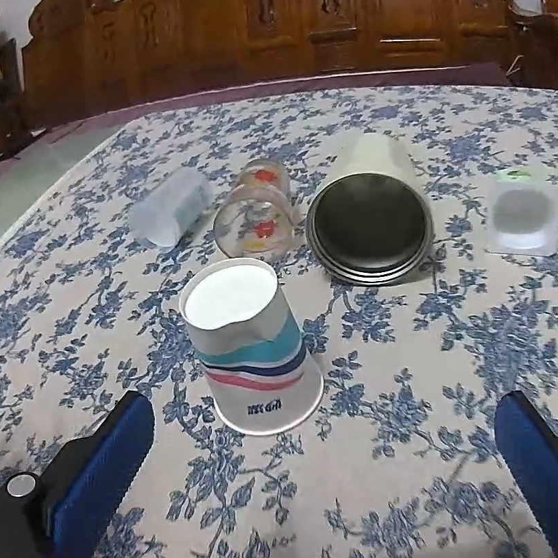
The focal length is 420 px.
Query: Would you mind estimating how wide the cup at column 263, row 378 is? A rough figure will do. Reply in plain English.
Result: Width-wise, the cup at column 263, row 378 comes in at 6 cm.
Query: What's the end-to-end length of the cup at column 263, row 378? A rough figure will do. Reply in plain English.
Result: The true length of the cup at column 263, row 378, not its pixel size, is 10 cm.
